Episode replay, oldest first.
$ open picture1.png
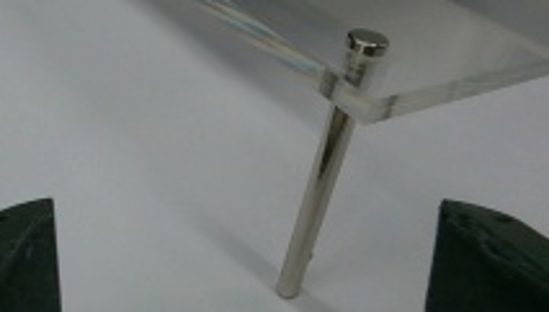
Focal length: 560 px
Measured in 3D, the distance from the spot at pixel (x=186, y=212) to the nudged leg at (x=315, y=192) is 5.0 cm.
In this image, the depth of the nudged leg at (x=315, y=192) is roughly 13.1 cm.
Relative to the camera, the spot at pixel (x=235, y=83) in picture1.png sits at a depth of 21.2 cm.
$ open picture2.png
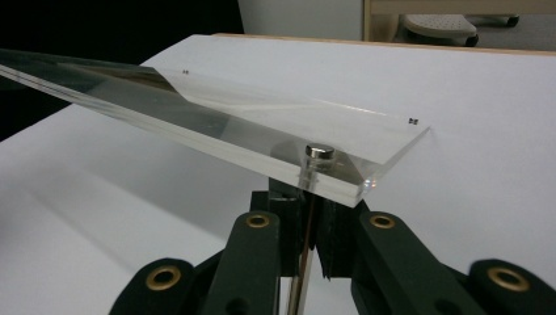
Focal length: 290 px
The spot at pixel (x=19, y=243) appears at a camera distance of 24.7 cm.
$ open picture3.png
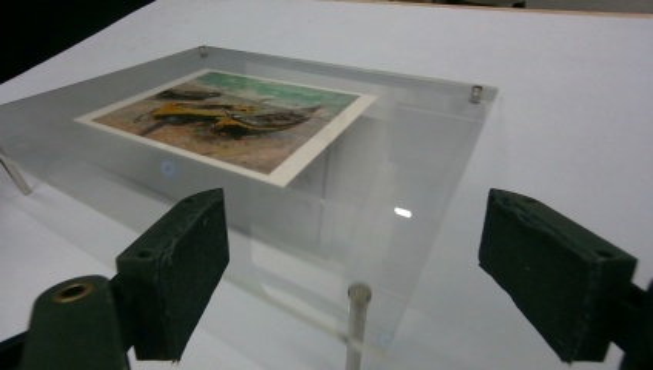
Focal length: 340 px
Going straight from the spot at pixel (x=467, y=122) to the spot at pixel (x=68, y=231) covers 30.2 cm.
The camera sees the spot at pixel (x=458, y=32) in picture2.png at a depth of 148.5 cm.
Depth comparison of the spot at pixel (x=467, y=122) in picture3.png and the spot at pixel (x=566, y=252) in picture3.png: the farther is the spot at pixel (x=467, y=122) in picture3.png.
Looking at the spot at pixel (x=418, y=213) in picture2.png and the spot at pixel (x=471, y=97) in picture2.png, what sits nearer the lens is the spot at pixel (x=418, y=213) in picture2.png.
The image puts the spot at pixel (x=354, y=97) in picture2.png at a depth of 32.2 cm.
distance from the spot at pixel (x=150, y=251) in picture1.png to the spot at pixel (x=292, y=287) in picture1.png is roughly 4.1 cm
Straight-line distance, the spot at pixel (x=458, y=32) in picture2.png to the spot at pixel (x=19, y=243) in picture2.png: 185.7 cm.
